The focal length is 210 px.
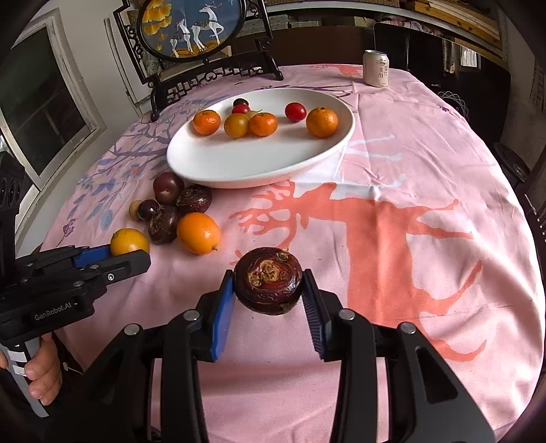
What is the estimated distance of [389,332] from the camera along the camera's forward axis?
0.224 ft

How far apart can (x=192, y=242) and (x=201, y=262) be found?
0.024 metres

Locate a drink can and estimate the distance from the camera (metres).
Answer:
[375,68], 0.335 metres

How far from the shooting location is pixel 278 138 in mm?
265

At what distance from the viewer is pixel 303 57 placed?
89.7cm

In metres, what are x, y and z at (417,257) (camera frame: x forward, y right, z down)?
(0.138, 0.120, 0.028)

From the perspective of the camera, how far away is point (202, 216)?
17.4 centimetres

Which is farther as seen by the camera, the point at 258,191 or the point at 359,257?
the point at 258,191

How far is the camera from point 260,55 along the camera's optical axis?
1.522 ft

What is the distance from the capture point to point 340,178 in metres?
0.208

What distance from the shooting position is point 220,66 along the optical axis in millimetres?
471

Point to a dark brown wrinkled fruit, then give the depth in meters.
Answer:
(268, 284), 0.106 meters

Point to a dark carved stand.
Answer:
[194, 30]

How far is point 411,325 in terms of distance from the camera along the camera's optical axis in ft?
0.207

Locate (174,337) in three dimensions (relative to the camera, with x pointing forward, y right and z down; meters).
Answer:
(0.061, -0.034, 0.041)

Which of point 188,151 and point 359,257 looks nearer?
point 359,257

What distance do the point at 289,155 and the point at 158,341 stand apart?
0.224 m

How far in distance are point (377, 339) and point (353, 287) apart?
0.076 m

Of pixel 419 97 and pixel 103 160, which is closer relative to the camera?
pixel 419 97

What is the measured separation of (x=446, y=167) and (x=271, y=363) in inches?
11.00
